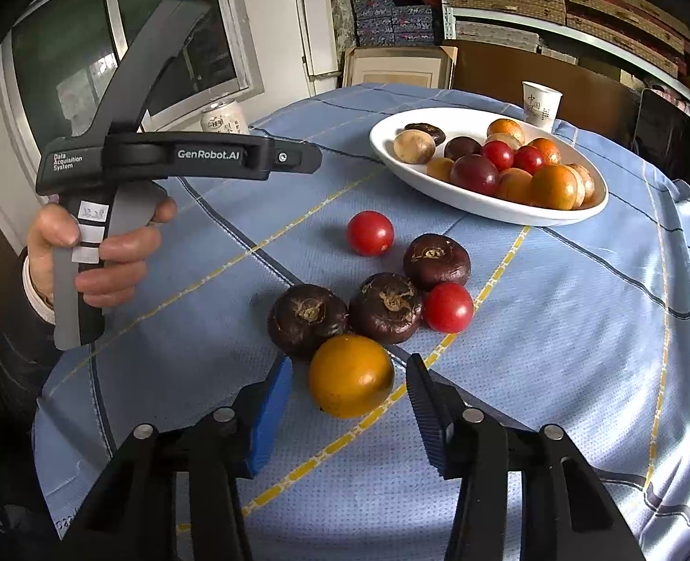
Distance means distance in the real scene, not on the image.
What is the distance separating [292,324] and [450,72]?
1.388 m

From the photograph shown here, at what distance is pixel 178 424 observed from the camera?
0.124 meters

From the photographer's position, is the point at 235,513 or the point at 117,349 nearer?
the point at 235,513

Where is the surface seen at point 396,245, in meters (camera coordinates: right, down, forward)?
(0.037, -0.025, 0.203)

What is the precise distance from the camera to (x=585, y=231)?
18.9cm

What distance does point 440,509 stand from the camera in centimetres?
8.8

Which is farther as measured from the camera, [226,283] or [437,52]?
[437,52]

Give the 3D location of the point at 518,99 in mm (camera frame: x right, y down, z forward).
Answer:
(749, -799, 884)

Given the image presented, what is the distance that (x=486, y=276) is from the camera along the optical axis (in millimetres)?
173

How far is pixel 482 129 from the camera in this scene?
316mm

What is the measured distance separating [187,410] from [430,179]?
0.216m

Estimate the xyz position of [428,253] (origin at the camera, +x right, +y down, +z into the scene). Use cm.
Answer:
(5.1, -1.7, 16.9)

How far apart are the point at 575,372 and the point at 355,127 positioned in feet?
1.349

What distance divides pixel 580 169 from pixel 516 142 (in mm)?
69

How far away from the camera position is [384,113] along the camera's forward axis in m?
0.436

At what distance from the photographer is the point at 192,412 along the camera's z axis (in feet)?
0.425

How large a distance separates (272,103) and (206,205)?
4.285ft

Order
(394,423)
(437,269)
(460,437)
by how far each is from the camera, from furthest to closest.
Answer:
(437,269), (394,423), (460,437)

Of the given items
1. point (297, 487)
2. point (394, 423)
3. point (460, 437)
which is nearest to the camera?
point (460, 437)

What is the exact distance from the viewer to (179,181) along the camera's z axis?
1.217 feet

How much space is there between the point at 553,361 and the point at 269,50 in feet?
5.308

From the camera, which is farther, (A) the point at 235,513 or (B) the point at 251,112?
(B) the point at 251,112

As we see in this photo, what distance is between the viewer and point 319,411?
12.9 cm
